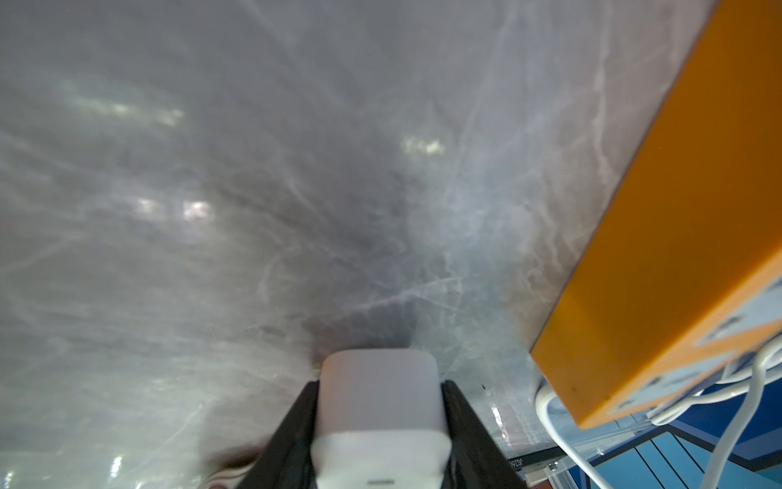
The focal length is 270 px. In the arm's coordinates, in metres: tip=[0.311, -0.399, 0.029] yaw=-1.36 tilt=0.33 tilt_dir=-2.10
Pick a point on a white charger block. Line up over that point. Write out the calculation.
White charger block: at (379, 381)
Spot straight below the gripper: (382, 395)
Error right in the picture: about -0.002 m
Error up in the picture: about 0.016 m
Picture right, in the arm's axes = (cos(yaw), sin(yaw)) = (cos(-1.36), sin(-1.36)) = (0.209, -0.978)
Picture up, in the arm's axes = (-sin(yaw), cos(yaw)) = (0.978, 0.209)
Move = error right * picture right + error up * picture up = -0.002 * (0.209, -0.978) + 0.016 * (0.978, 0.209) = (0.015, 0.005) m
New position = tip + move = (0.311, -0.399) + (0.015, 0.005) = (0.326, -0.394) m
Length of the move = sqrt(0.015^2 + 0.005^2) = 0.016 m
Lined up to begin with (within 0.02 m)? 0.016 < 0.02, so yes
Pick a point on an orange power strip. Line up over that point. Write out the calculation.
Orange power strip: at (656, 254)
Spot straight below the gripper: (382, 395)
Error right in the picture: about 0.069 m
Error up in the picture: about 0.053 m
Picture right, in the arm's axes = (cos(yaw), sin(yaw)) = (cos(-1.36), sin(-1.36)) = (0.209, -0.978)
Picture up, in the arm's axes = (-sin(yaw), cos(yaw)) = (0.978, 0.209)
Move = error right * picture right + error up * picture up = 0.069 * (0.209, -0.978) + 0.053 * (0.978, 0.209) = (0.066, -0.056) m
New position = tip + move = (0.311, -0.399) + (0.066, -0.056) = (0.377, -0.455) m
Length of the move = sqrt(0.066^2 + (-0.056)^2) = 0.087 m
Lined up to begin with (within 0.02 m)? 0.087 >= 0.02, so no
